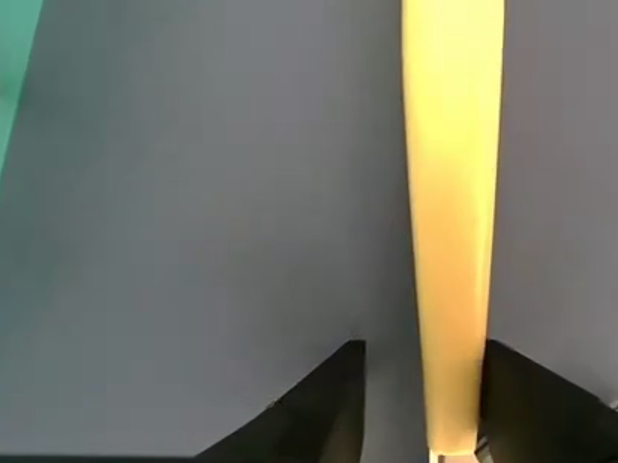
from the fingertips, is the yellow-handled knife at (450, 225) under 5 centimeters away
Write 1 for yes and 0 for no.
1
